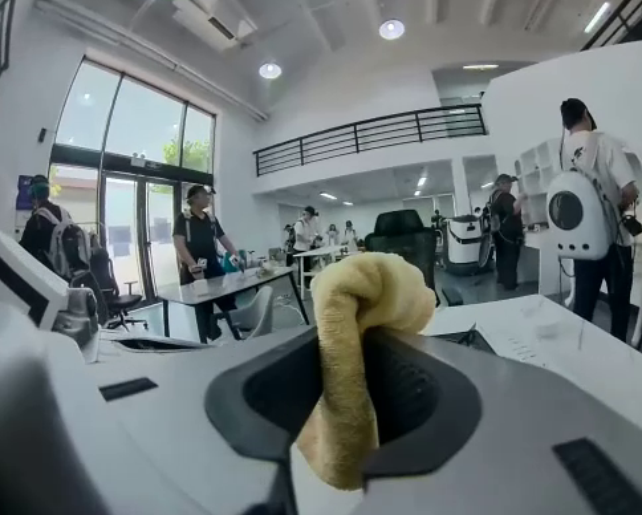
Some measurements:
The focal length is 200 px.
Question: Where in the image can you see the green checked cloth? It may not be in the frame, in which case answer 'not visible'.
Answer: not visible

Question: Range to the cloth (feet)? It may not be in the frame, in which case answer 'not visible'.
Answer: 0.3

